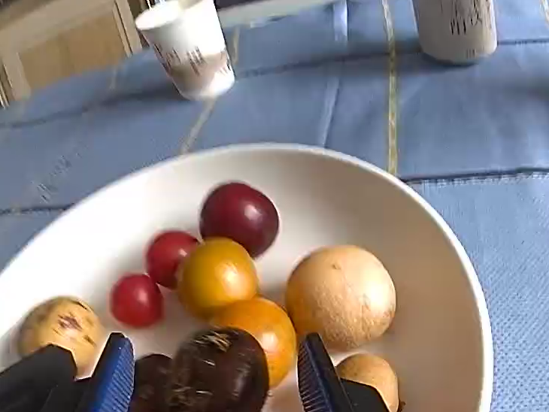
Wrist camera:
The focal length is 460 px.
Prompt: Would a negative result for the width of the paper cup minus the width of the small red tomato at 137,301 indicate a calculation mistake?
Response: yes

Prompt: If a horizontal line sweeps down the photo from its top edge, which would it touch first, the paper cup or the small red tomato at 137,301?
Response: the paper cup

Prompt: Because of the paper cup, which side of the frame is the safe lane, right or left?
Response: right

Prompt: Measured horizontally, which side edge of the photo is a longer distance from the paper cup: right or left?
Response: right

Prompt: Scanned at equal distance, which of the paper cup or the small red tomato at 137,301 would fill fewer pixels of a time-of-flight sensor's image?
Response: the small red tomato

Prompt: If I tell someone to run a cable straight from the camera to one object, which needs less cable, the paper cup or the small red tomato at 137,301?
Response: the small red tomato

